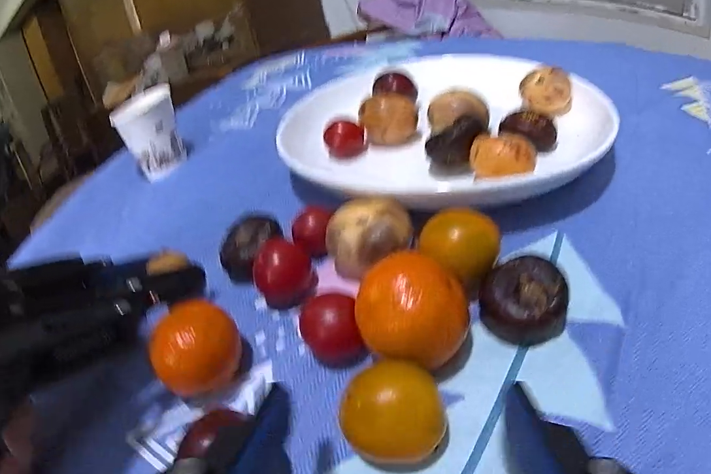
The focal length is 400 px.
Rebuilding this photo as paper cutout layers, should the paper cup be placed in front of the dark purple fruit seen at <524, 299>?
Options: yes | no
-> no
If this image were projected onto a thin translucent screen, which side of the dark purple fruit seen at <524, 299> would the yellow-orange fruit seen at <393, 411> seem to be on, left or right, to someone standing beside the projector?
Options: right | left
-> left
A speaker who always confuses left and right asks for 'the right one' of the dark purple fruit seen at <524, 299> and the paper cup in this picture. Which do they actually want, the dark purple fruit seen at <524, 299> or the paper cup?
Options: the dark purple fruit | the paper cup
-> the paper cup
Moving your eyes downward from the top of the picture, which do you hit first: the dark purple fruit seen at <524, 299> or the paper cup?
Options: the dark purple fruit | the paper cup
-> the paper cup
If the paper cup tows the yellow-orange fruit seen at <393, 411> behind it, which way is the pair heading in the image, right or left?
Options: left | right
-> left
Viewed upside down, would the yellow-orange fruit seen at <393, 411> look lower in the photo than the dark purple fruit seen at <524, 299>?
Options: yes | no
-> no
